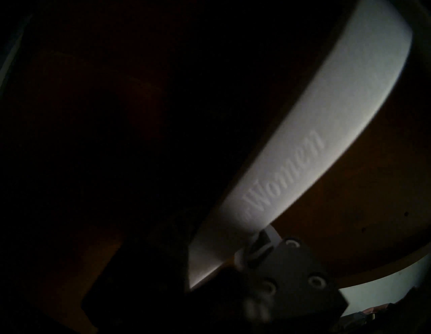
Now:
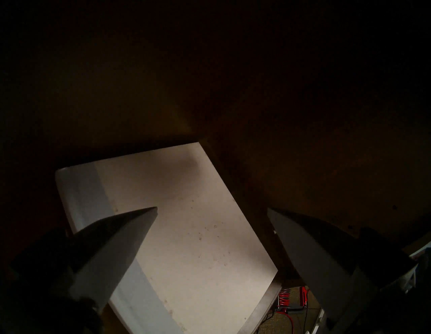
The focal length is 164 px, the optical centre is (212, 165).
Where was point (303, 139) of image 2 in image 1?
hidden
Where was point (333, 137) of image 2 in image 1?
[365, 135]
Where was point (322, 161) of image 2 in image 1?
[352, 156]
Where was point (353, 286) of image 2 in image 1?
on the gripper
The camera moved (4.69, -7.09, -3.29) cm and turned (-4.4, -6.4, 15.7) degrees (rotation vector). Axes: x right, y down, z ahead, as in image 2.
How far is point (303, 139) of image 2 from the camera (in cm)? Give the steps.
In image 1: hidden, so can't triangulate
Depth ≈ 20.8 cm
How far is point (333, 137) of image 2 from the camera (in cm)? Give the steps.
In image 1: (365, 135)
Lens distortion: too large to triangulate
Depth ≈ 18.3 cm
